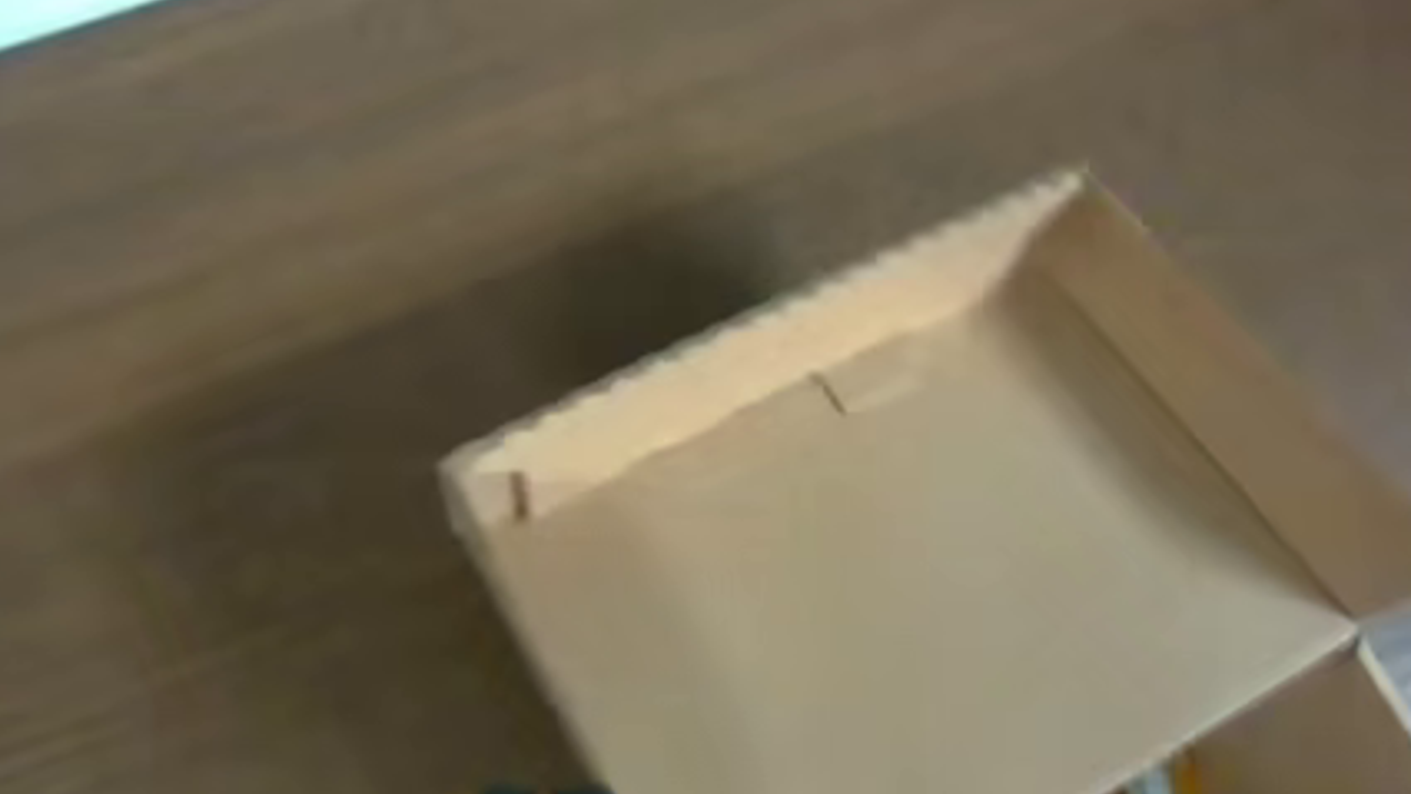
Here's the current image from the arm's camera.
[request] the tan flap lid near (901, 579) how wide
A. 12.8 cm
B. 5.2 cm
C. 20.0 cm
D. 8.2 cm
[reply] C
